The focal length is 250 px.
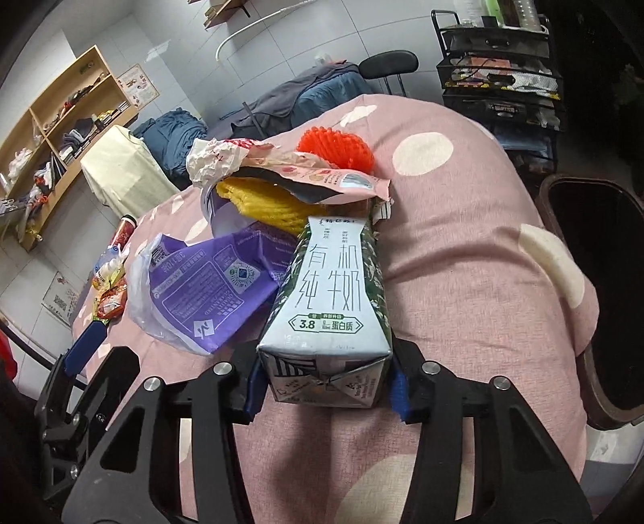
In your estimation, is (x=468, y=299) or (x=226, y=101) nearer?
(x=468, y=299)

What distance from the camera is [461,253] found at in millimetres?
136

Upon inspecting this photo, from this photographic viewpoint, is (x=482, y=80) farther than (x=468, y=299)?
Yes

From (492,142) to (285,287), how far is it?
0.951 ft

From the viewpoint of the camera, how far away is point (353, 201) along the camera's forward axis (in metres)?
0.15

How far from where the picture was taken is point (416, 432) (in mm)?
86

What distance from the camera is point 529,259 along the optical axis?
112 mm

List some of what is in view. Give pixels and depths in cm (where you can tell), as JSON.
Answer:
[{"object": "milk carton", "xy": [334, 298], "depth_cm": 9.3}, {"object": "pink spotted cover", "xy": [463, 242], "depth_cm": 13.3}, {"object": "dark bin", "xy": [596, 282]}]

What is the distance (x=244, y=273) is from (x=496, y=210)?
17.8 cm

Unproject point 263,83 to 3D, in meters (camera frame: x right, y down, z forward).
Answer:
(-0.503, -1.395, 1.541)

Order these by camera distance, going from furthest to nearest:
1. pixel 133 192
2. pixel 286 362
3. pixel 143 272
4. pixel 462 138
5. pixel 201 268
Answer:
pixel 133 192 > pixel 462 138 > pixel 201 268 > pixel 143 272 > pixel 286 362

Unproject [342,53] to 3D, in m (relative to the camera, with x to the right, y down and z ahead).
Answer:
(0.090, -1.177, 1.048)

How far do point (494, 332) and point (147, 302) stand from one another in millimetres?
181

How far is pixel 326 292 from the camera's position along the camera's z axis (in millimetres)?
97

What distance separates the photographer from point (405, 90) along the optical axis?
3.369ft

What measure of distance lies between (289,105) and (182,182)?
4.516ft

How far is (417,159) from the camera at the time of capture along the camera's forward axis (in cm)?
22.6

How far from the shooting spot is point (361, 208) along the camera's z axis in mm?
172
